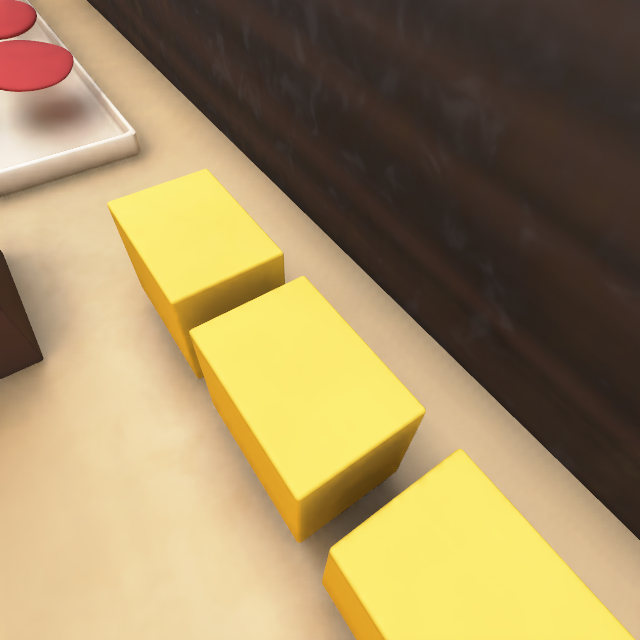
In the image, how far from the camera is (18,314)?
0.307 metres

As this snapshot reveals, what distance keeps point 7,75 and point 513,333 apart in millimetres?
520

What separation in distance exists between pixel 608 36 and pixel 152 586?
32.0 centimetres

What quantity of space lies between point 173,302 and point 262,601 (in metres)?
0.163

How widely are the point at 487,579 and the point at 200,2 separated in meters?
0.492

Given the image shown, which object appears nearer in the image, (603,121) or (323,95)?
(603,121)

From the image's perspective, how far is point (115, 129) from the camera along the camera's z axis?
19.44 inches

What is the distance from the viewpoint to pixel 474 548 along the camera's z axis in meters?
0.165

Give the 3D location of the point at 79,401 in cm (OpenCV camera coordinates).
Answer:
(-16.2, 5.5, 29.9)

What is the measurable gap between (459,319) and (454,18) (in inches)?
6.82

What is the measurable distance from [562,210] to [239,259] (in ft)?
0.543

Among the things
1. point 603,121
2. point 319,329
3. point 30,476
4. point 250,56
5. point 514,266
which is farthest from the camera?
point 250,56

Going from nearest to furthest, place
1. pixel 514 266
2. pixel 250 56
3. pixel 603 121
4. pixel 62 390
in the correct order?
pixel 603 121 → pixel 514 266 → pixel 62 390 → pixel 250 56

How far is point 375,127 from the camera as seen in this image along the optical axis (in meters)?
0.288

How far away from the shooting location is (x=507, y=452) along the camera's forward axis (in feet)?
0.940

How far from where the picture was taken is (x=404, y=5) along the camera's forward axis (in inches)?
8.99

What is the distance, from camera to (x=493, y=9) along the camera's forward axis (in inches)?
7.54

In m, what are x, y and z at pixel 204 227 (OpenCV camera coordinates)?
(-0.069, -0.056, 0.268)

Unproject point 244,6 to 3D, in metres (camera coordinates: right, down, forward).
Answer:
(-0.060, -0.249, 0.353)

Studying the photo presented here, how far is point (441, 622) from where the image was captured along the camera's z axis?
150 mm

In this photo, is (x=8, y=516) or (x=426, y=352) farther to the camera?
(x=426, y=352)

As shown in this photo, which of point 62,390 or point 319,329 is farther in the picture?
point 62,390

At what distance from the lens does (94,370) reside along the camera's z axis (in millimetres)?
314
